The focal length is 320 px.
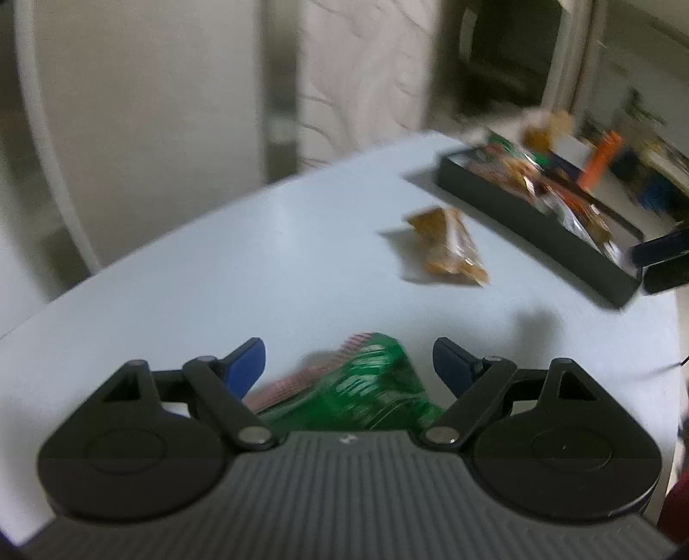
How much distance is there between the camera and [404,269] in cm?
27.6

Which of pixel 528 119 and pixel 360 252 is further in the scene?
pixel 528 119

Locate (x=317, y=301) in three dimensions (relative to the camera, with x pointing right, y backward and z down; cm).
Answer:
(-2.4, -24.2, 2.7)

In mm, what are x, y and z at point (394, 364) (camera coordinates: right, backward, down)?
(24, -162, 51)

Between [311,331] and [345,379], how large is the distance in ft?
0.24

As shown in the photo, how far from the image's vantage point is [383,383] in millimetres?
152

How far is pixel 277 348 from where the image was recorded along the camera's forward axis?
0.21 meters

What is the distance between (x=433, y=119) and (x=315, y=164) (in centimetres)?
38.4

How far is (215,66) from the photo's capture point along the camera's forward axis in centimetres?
29.3

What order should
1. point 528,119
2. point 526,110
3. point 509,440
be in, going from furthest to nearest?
point 528,119
point 526,110
point 509,440

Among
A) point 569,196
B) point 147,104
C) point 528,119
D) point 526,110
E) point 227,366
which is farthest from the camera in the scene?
point 528,119

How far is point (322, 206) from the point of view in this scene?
0.34m

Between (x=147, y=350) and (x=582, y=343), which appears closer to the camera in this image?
(x=147, y=350)

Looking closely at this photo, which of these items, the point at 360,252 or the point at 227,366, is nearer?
the point at 227,366

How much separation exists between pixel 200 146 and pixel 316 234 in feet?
0.64

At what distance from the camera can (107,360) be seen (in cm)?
17.8

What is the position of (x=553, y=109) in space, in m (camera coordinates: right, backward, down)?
(1.244, -1.480, -0.953)

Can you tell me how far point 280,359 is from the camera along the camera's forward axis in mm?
202

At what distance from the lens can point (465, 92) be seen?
2.100ft

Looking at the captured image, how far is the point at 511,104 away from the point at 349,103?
67.3 centimetres

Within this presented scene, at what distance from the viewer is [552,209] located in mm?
322

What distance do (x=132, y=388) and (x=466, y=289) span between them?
0.25 meters

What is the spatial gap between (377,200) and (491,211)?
0.14 meters
